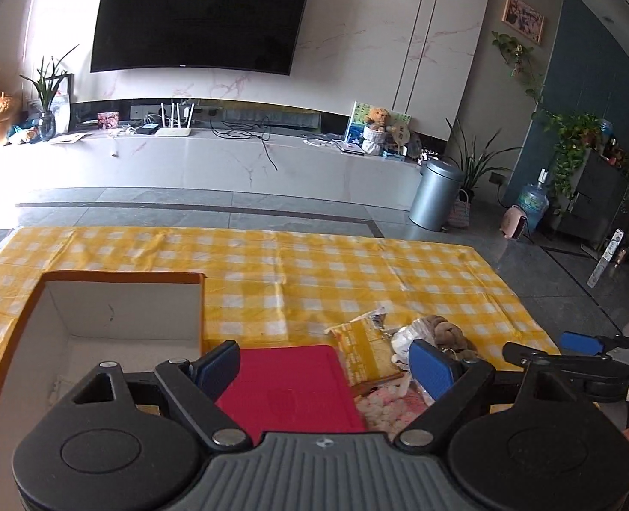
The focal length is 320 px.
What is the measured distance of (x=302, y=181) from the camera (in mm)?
1745

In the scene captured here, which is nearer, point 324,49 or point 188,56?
point 188,56

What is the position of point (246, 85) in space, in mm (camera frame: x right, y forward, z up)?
(-390, 1601, 966)

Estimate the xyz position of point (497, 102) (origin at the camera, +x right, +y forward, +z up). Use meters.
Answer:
(1.296, 1.828, 1.113)

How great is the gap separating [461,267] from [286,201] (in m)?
1.20

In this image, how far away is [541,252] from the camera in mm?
1940

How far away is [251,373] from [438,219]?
1735 millimetres

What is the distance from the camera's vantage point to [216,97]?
1613 mm

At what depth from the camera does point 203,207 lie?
1.50m

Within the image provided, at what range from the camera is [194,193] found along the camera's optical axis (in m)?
1.62

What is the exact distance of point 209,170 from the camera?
5.294 feet

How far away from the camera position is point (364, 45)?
61.11 inches

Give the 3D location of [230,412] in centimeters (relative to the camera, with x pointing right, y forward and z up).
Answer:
(-6.2, 20.7, -11.3)

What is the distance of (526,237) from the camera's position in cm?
210.0

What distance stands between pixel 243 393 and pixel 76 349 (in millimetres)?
269

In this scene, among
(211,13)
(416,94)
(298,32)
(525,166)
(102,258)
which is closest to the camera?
(102,258)

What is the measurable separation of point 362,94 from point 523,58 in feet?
4.36

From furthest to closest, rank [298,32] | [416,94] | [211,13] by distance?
1. [416,94]
2. [298,32]
3. [211,13]

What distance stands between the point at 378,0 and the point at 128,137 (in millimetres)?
1589

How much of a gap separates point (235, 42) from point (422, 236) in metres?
1.47

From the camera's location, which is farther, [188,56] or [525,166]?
[525,166]

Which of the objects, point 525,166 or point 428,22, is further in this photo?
point 525,166

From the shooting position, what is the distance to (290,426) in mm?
207
